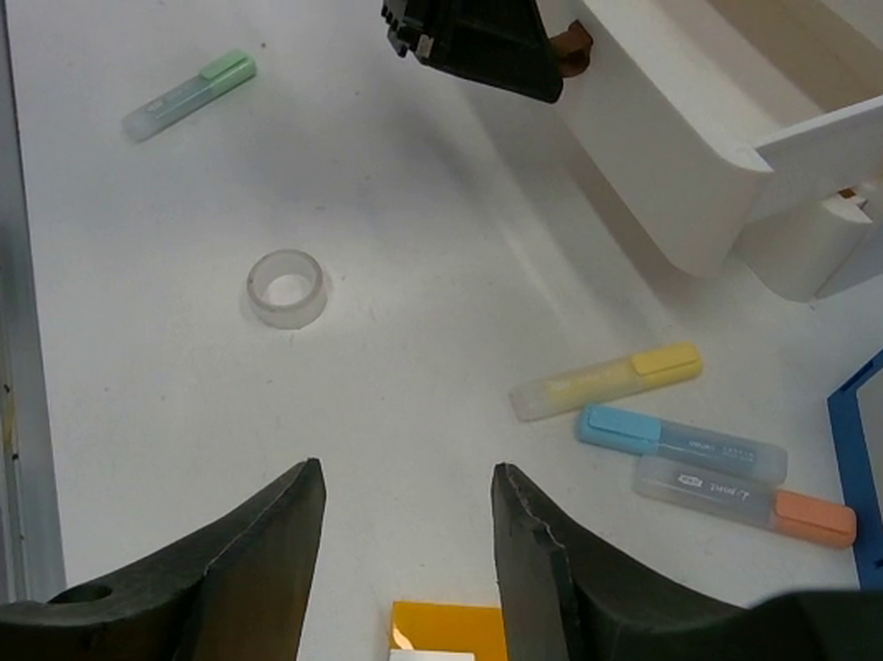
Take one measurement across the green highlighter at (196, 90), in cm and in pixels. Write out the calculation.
Real span ≈ 11.8 cm
Opposite edges: (126, 132), (252, 58)
Span in the image = √((252 - 126)² + (132 - 58)²) = 146 px
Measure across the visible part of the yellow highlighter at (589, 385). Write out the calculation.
Real span ≈ 11.7 cm
Opposite edges: (512, 407), (699, 356)
Span in the image = √((699 - 512)² + (407 - 356)²) = 194 px
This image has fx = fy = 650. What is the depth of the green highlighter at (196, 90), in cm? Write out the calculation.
Depth = focal length · real span / span in the image = 650 · 11.8 / 146 = 52.5 cm
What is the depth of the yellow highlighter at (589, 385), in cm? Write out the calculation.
Depth = focal length · real span / span in the image = 650 · 11.7 / 194 = 39.2 cm
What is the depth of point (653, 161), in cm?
32.9
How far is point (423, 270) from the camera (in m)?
0.44
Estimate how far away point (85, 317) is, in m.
0.43
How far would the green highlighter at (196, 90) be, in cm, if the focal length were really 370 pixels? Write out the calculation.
Depth = focal length · real span / span in the image = 370 · 11.8 / 146 = 29.9 cm
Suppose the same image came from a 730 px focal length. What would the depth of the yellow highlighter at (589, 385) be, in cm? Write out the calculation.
Depth = focal length · real span / span in the image = 730 · 11.7 / 194 = 44.0 cm
